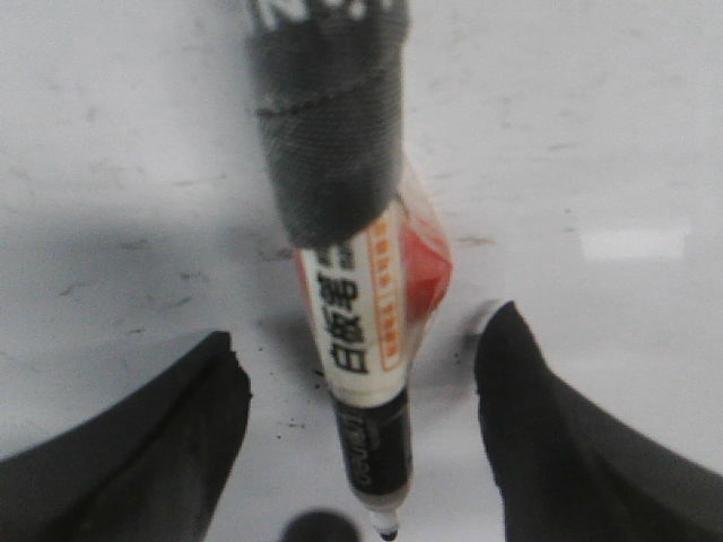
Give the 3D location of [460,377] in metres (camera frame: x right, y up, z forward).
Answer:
(0.023, -0.032, 0.133)

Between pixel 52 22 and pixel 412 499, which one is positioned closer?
pixel 52 22

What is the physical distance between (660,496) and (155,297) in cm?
10.1

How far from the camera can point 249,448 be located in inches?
6.02

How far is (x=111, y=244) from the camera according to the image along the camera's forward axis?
11.5cm

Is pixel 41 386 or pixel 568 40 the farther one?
pixel 41 386

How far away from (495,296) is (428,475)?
6.7 centimetres

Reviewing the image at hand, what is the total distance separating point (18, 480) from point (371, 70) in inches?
2.59

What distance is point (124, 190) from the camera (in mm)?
107

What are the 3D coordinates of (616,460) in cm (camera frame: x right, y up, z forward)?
(3.3, -2.8, 7.2)

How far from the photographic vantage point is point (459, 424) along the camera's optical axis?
143mm

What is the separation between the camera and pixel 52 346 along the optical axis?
5.22 inches

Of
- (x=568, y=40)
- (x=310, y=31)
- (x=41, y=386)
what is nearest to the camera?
(x=310, y=31)

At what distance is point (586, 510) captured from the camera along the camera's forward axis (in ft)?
0.239

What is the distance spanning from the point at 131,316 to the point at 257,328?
1.11 inches

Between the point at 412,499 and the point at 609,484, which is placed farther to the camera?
the point at 412,499

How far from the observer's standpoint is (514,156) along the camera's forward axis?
3.95 inches

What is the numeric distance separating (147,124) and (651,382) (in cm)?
12.4

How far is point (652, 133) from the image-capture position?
97 mm

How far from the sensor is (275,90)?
0.068 meters

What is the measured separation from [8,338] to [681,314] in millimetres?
152

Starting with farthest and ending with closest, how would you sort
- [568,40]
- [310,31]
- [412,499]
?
[412,499]
[568,40]
[310,31]

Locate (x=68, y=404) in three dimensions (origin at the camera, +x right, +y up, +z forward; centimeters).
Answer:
(-7.6, -4.1, 14.4)
